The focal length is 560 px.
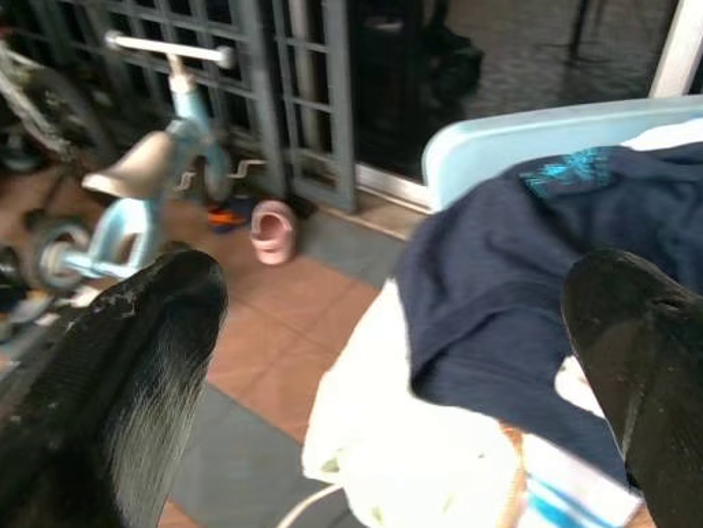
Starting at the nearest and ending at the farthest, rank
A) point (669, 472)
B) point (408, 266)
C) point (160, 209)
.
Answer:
1. point (669, 472)
2. point (408, 266)
3. point (160, 209)

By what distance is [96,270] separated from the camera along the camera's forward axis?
114.8cm

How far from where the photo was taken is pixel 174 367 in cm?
7.8

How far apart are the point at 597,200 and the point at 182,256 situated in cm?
26.5

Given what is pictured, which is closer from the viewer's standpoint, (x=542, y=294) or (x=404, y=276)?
(x=542, y=294)

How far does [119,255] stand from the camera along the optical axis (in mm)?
1175

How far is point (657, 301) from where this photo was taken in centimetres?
7.8

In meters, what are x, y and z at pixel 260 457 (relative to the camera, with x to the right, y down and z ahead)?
(-0.150, 0.322, 0.941)

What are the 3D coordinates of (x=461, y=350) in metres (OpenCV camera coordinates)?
(0.057, 0.044, 0.286)

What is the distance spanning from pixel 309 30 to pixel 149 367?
3.853ft

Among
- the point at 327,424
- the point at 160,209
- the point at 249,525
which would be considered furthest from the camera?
the point at 160,209

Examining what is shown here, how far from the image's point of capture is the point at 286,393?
101.7 centimetres

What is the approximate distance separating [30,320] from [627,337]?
127.6 cm

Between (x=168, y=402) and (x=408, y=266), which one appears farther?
(x=408, y=266)

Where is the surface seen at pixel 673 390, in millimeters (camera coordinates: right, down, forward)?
(42, 16, 71)

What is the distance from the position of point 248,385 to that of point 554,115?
76.1 centimetres

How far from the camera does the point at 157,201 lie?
3.792 ft

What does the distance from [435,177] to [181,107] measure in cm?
91.4

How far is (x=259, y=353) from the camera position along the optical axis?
1077mm

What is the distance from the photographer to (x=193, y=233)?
52.35 inches

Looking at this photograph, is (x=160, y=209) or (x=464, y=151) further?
(x=160, y=209)

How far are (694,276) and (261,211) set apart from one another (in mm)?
1089

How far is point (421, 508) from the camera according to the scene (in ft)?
1.150
